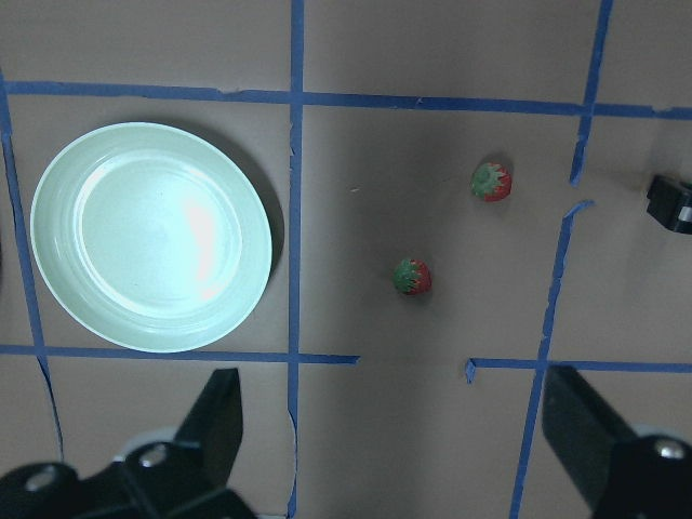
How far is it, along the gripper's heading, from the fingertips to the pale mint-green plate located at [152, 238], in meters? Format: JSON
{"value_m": 0.278}
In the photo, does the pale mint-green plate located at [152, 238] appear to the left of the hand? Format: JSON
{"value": true}
